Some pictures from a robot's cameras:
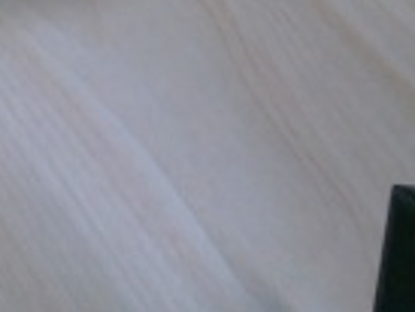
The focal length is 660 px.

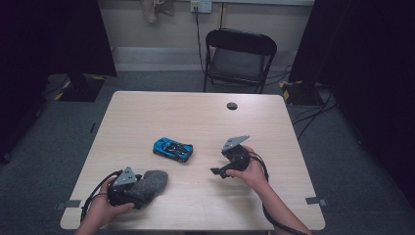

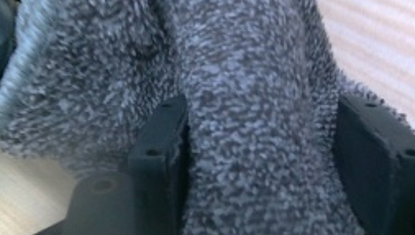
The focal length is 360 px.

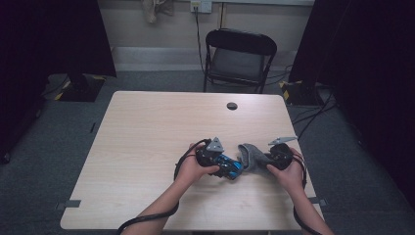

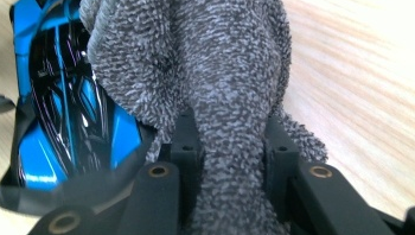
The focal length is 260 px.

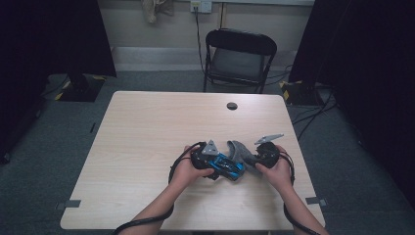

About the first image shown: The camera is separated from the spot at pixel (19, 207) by 13.8 centimetres.
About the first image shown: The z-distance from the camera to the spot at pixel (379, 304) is 10.2 centimetres.
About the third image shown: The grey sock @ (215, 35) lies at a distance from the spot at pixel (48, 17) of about 4.2 centimetres.
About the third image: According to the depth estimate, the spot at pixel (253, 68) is 8.7 centimetres from the camera.
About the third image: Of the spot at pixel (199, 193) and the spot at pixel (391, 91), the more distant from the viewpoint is the spot at pixel (391, 91).
